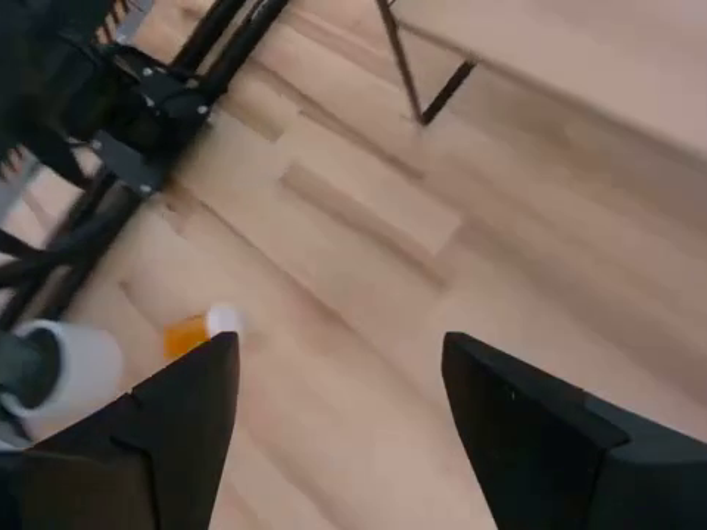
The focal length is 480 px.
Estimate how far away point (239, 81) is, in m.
0.537
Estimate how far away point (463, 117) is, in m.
0.427
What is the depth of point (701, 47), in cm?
23.3
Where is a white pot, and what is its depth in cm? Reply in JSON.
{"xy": [90, 354], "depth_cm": 47.9}
